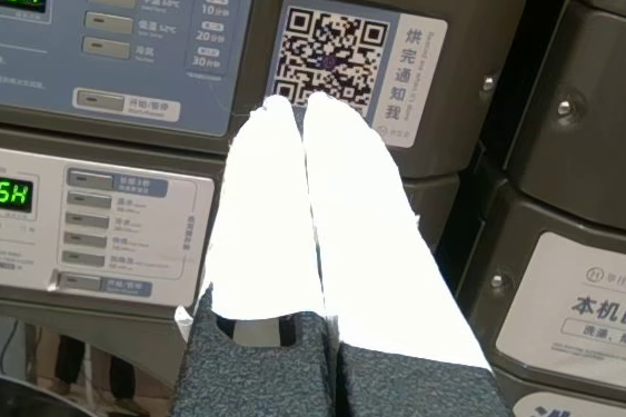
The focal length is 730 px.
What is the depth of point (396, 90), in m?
0.45
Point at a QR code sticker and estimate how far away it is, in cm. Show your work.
Position in the image: (334, 43)
Edges: (279, 51), (377, 71)
Size in the image = √((377 - 279)² + (71 - 51)²) = 100 px
Actual size ≈ 6.2 cm
Depth = focal length × actual size / size in the image = 730 × 6.2 / 100 = 45.3 cm
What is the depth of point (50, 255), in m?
0.49
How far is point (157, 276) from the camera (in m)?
0.50
